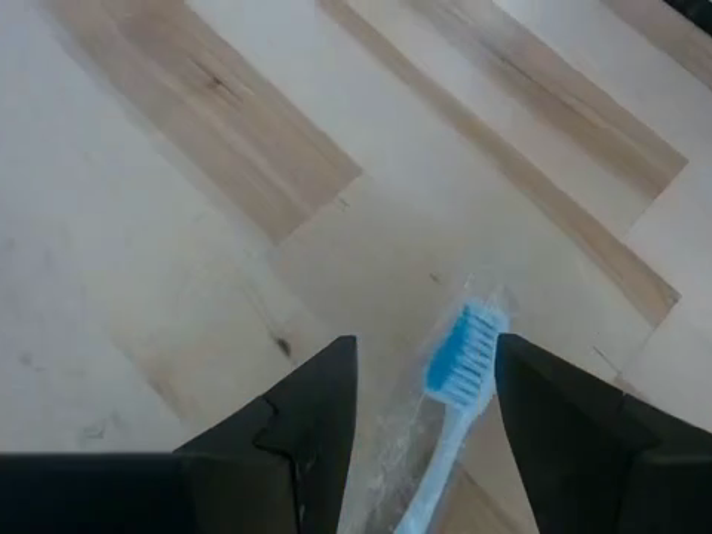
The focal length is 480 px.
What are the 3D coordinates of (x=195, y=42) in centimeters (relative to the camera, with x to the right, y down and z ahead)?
(-5.5, -7.8, 17.0)

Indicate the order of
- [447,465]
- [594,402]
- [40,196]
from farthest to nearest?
[40,196] > [447,465] > [594,402]

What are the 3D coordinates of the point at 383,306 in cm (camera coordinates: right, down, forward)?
(0.8, 1.2, 14.1)

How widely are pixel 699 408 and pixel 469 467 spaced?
0.232 ft

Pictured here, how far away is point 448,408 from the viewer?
0.132m

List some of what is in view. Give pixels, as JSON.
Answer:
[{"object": "clear wrapper", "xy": [457, 389]}]

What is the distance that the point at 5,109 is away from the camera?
6.34 inches

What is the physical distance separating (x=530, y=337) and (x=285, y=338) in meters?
0.071

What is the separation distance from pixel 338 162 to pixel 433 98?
0.135ft

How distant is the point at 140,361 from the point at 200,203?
0.049 metres

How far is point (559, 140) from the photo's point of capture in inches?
6.29

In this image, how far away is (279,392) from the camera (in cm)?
7.5

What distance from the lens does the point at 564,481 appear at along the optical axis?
7.2 centimetres

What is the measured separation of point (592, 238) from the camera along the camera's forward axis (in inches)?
5.85

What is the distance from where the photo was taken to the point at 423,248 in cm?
14.7

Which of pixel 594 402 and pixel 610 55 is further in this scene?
pixel 610 55

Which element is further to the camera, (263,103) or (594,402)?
(263,103)

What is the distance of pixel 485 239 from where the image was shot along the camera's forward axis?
0.486ft
